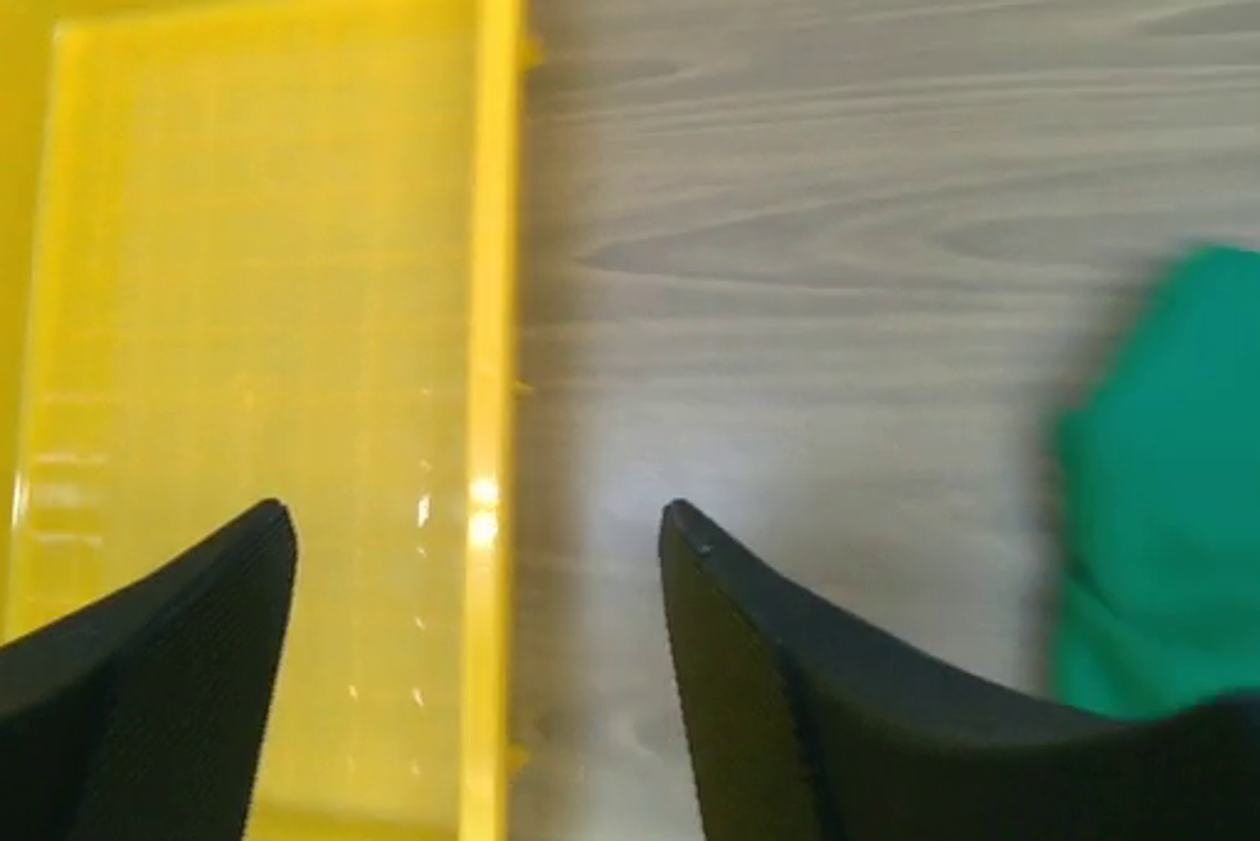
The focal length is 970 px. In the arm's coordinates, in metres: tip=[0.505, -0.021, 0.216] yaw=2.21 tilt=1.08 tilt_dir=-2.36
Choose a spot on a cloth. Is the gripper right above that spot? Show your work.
Cloth: at (1177, 452)
Spot straight below the gripper: (640, 540)
Error right in the image ≈ 0.159 m
Error up in the image ≈ 0.021 m
Image right, in the arm's axes = (cos(yaw), sin(yaw)) = (cos(2.21), sin(2.21)) = (-0.597, 0.803)
Image up, in the arm's axes = (-sin(yaw), cos(yaw)) = (-0.803, -0.597)
Move = error right × image right + error up × image up = 0.159 × (-0.597, 0.803) + 0.021 × (-0.803, -0.597) = (-0.112, 0.115) m
Target = tip + move = (0.505, -0.021) + (-0.112, 0.115) = (0.393, 0.094) m
Length of the move = √((-0.112)² + 0.115²) = 0.161 m
Lined up (within 0.02 m)? 0.161 ≥ 0.02, so no
